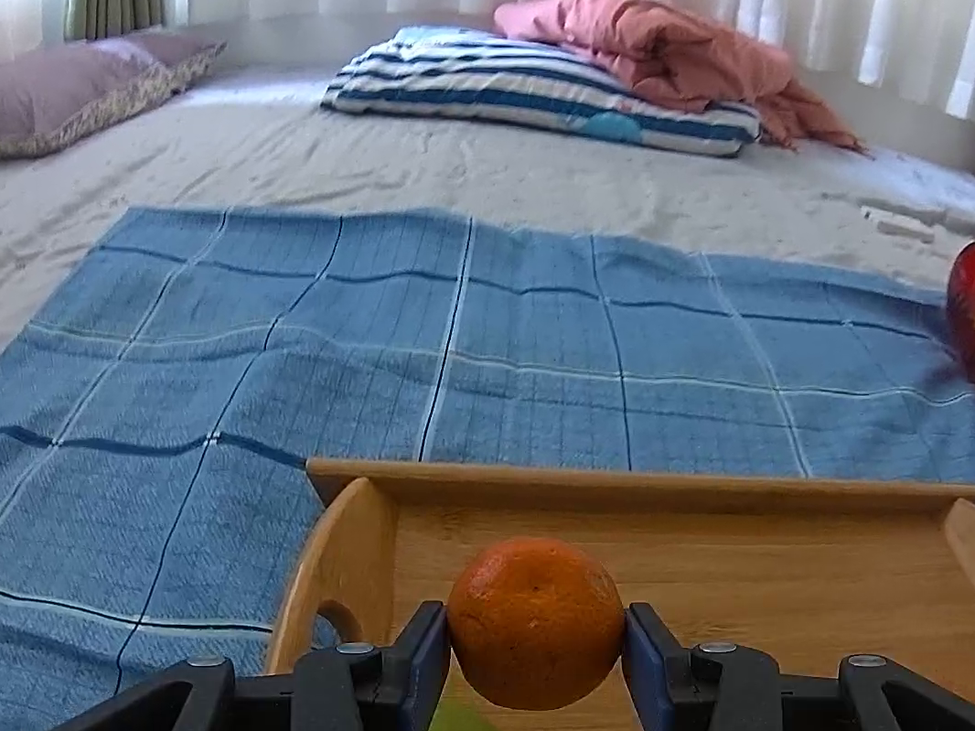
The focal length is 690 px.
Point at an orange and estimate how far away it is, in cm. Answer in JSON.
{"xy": [535, 612], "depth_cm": 13.0}
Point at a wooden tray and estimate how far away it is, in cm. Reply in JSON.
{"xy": [809, 571], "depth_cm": 30.7}
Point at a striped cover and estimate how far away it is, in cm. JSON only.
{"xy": [423, 71], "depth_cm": 96.4}
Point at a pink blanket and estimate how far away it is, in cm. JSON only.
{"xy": [678, 59], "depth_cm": 93.8}
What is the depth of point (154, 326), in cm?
40.0
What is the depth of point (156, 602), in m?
0.251
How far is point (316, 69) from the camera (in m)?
1.281
